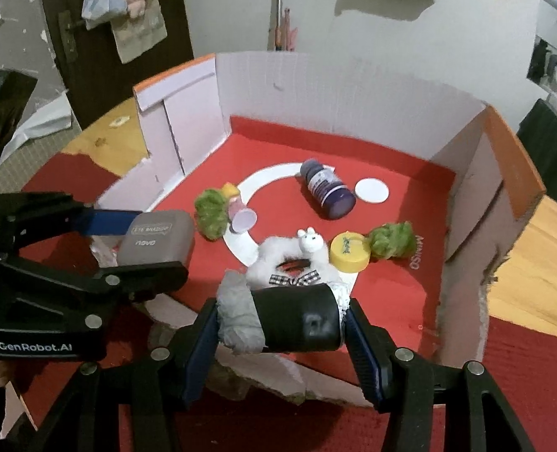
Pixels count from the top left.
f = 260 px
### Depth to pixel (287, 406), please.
12.3 centimeters.

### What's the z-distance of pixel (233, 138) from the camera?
29.7 centimeters.

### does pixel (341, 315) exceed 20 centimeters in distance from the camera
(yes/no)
No.

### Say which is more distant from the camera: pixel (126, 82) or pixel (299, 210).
Pixel (126, 82).

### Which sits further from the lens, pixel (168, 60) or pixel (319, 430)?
Pixel (168, 60).

